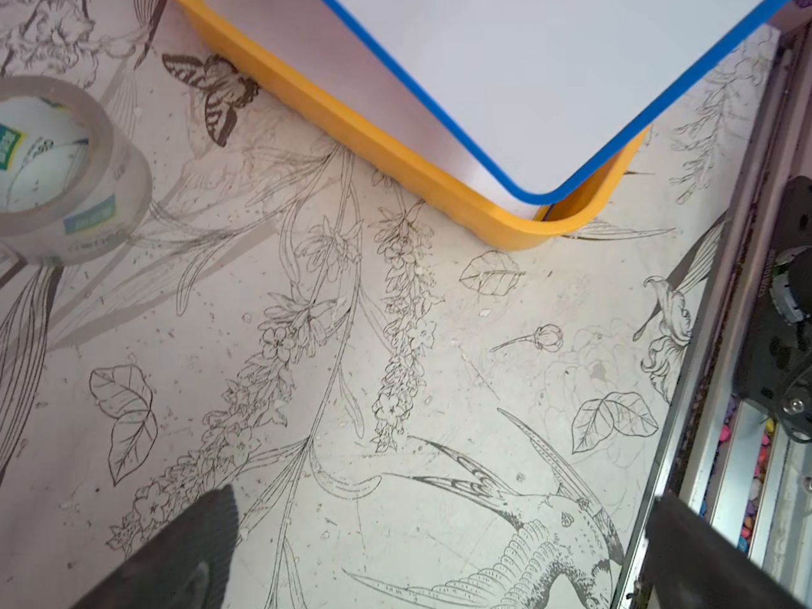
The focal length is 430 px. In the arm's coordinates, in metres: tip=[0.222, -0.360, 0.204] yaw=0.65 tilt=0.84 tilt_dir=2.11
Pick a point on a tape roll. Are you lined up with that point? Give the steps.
Tape roll: at (32, 177)
Going straight down, the gripper lands at: (405, 471)
Offset right in the picture ≈ -0.263 m
Offset up in the picture ≈ 0.178 m
Picture right, in the arm's axes = (cos(yaw), sin(yaw)) = (cos(0.65), sin(0.65)) = (0.796, 0.605)
Picture up, in the arm's axes = (-sin(yaw), cos(yaw)) = (-0.605, 0.796)
Move = offset right × picture right + offset up × picture up = -0.263 × (0.796, 0.605) + 0.178 × (-0.605, 0.796) = (-0.317, -0.017) m
Target = tip + move = (0.222, -0.360) + (-0.317, -0.017) = (-0.095, -0.377) m
Distance to move = √((-0.317)² + (-0.017)²) = 0.317 m
Lined up (within 0.02 m)? 0.317 ≥ 0.02, so no
